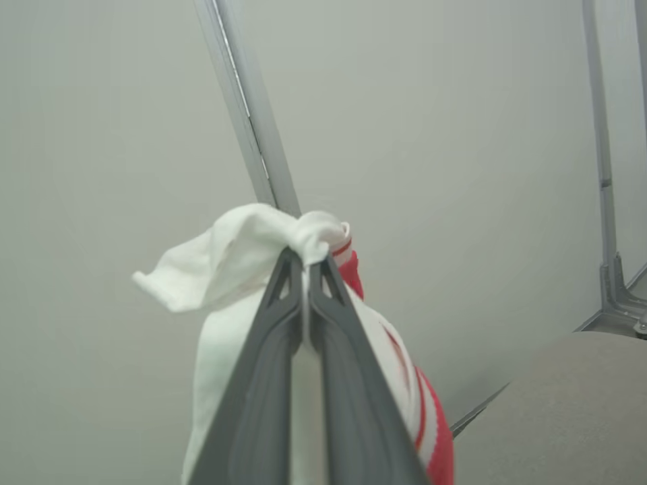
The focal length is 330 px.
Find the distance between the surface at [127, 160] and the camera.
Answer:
The distance between the lens and the surface at [127, 160] is 43.4cm.
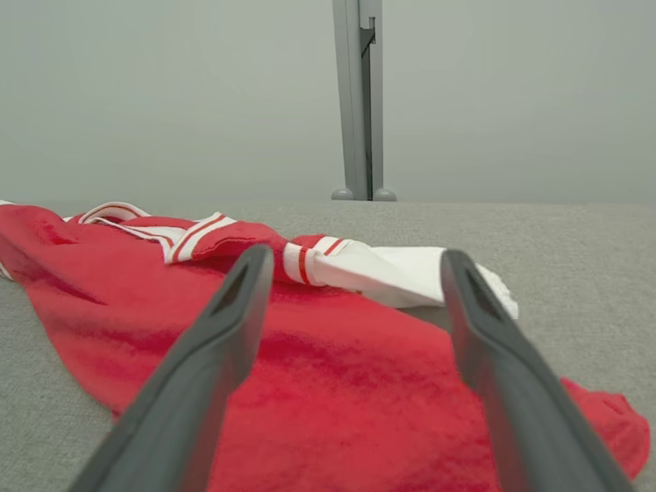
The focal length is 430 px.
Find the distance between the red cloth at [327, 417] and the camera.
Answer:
The distance between the lens and the red cloth at [327, 417] is 17.7cm.
